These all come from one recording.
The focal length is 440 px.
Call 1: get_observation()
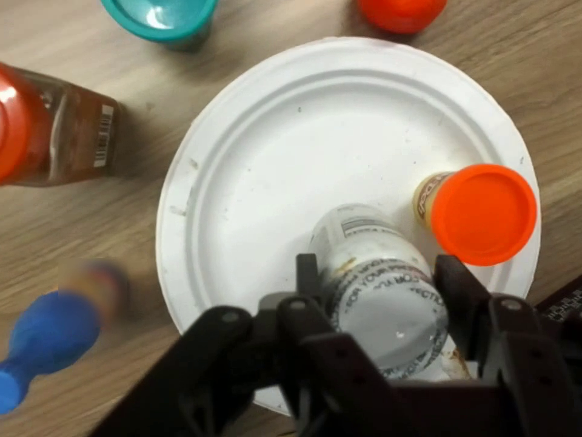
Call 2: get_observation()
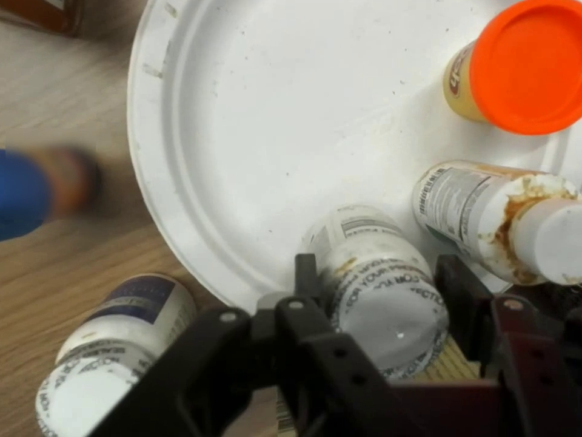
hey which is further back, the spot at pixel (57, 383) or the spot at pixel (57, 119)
The spot at pixel (57, 119).
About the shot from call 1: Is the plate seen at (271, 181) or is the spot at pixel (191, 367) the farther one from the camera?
The plate seen at (271, 181).
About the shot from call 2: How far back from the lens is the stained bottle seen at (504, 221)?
15.1 centimeters.
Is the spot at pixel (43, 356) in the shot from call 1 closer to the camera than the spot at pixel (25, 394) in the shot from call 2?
Yes.
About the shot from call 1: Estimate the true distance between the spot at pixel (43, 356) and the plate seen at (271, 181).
13.9 centimeters.
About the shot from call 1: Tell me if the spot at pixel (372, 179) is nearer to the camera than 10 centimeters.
No.
